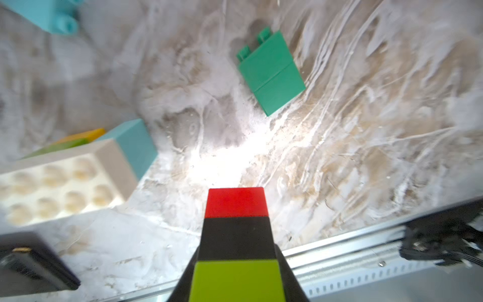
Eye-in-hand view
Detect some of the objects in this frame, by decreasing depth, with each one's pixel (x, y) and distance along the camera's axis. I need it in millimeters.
metal rail: [366, 255], 242 mm
light blue toy block: [133, 137], 121 mm
green toy block: [270, 71], 117 mm
white toy block: [95, 175], 92 mm

